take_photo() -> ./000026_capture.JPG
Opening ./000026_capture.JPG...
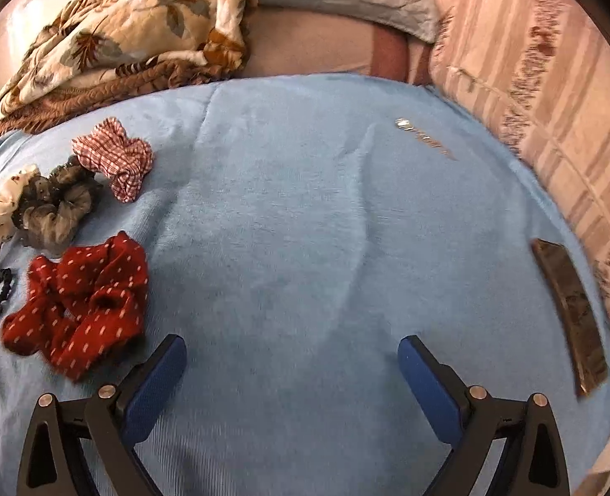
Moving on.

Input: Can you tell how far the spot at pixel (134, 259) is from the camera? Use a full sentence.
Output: The image puts the spot at pixel (134, 259) at a depth of 4.0 in.
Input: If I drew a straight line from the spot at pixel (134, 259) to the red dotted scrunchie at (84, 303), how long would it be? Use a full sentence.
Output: The distance separating the spot at pixel (134, 259) and the red dotted scrunchie at (84, 303) is roughly 1.3 in.
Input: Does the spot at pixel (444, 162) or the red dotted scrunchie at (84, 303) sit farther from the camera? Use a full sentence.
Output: When the spot at pixel (444, 162) and the red dotted scrunchie at (84, 303) are compared by camera distance, the farther is the spot at pixel (444, 162).
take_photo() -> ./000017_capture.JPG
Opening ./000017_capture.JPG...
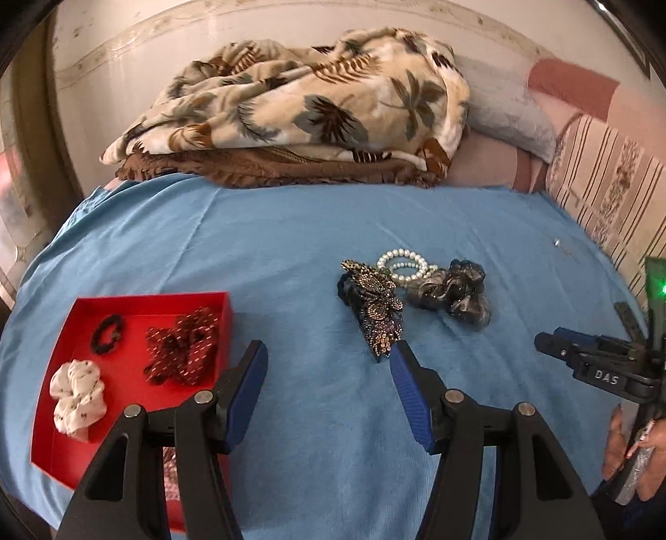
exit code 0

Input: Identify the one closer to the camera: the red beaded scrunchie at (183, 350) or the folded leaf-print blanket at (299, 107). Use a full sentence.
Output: Between the red beaded scrunchie at (183, 350) and the folded leaf-print blanket at (299, 107), the one more in the foreground is the red beaded scrunchie.
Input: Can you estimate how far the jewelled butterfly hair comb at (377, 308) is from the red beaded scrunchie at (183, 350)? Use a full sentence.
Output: From the red beaded scrunchie at (183, 350) to the jewelled butterfly hair comb at (377, 308) it is 7.4 in.
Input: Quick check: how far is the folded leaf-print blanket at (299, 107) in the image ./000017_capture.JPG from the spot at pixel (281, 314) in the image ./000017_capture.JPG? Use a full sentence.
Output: The actual distance between the folded leaf-print blanket at (299, 107) in the image ./000017_capture.JPG and the spot at pixel (281, 314) in the image ./000017_capture.JPG is close to 14.9 in.
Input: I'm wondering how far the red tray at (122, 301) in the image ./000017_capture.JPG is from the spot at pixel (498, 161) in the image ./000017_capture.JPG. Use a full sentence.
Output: The real-world distance between the spot at pixel (498, 161) in the image ./000017_capture.JPG and the red tray at (122, 301) in the image ./000017_capture.JPG is approximately 33.2 in.
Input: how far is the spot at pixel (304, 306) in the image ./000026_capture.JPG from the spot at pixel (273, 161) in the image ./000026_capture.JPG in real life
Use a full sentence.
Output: The estimated distance from the spot at pixel (304, 306) in the image ./000026_capture.JPG to the spot at pixel (273, 161) in the image ./000026_capture.JPG is 4.9 in.
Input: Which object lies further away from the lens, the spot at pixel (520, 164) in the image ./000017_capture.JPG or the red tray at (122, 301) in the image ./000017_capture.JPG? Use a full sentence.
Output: Looking at the spot at pixel (520, 164) in the image ./000017_capture.JPG and the red tray at (122, 301) in the image ./000017_capture.JPG, the one further back is the spot at pixel (520, 164) in the image ./000017_capture.JPG.
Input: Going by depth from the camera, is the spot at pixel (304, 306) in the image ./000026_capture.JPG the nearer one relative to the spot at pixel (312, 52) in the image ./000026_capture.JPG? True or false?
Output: True.
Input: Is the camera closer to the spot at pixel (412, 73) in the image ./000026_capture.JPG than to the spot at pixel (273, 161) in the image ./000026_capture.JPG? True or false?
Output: False.
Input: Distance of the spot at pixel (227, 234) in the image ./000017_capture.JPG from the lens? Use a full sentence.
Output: The z-distance from the camera to the spot at pixel (227, 234) in the image ./000017_capture.JPG is 14.9 in.
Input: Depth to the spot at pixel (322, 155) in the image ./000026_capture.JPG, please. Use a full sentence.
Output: The spot at pixel (322, 155) in the image ./000026_capture.JPG appears at a camera distance of 8.0 in.
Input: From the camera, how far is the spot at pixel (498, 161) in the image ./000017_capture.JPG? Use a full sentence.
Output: The distance from the camera to the spot at pixel (498, 161) in the image ./000017_capture.JPG comes out to 21.7 in.
